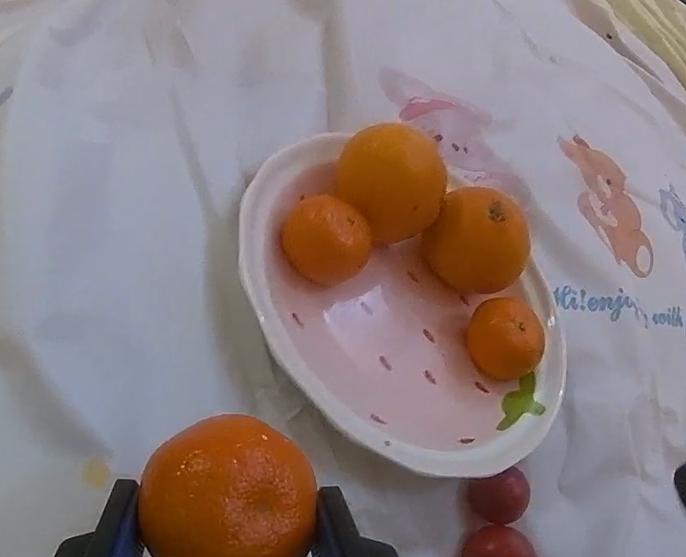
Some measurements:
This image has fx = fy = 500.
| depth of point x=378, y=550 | 3.4 in |
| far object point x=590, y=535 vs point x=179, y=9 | Point x=179, y=9 |
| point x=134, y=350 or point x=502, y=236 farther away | Point x=502, y=236 |
